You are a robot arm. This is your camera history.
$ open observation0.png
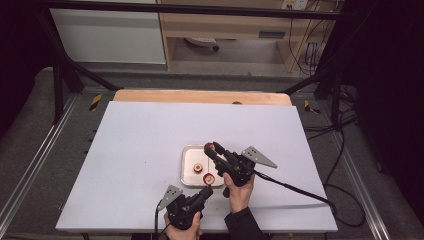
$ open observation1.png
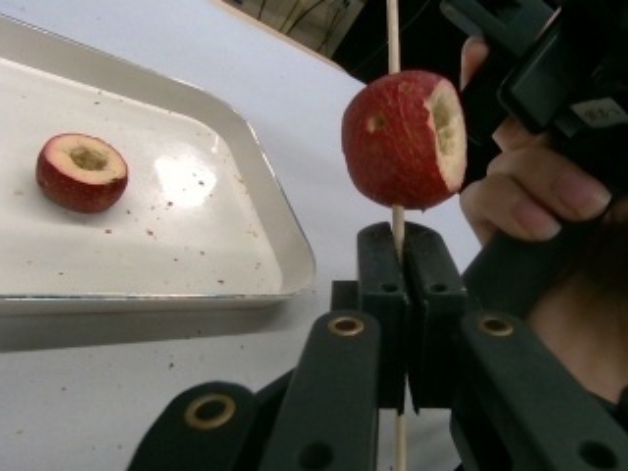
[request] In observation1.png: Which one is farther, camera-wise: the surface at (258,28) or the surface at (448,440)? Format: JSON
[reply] {"estimate": "surface at (258,28)"}
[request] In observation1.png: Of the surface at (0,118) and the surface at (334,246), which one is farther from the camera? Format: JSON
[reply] {"estimate": "surface at (334,246)"}
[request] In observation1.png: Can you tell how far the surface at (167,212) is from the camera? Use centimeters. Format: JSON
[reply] {"estimate_cm": 19.6}
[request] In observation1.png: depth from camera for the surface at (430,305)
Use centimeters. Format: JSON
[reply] {"estimate_cm": 7.3}
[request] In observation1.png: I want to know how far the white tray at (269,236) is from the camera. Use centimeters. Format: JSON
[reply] {"estimate_cm": 22.5}
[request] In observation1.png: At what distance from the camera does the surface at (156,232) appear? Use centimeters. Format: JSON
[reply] {"estimate_cm": 18.4}
